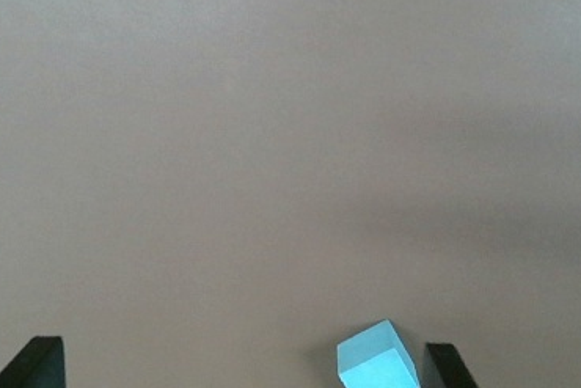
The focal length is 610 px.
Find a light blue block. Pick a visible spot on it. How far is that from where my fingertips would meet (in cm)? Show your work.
Where the fingertips would meet: at (244, 373), depth ≈ 16.4 cm
Light blue block: at (380, 369), depth ≈ 57.5 cm
Ahead = object depth - fingertip depth = 57.5 - 16.4 = 41.1 cm
Right of the fingertips ≈ 10.3 cm
Down from the fingertips ≈ 15.2 cm
Total distance = √(ahead² + right² + down²) = √(41.1² + 10.3² + 15.2²) = 45.0 cm
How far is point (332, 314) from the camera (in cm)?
63.5
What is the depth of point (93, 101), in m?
0.607
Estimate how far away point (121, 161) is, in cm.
61.7
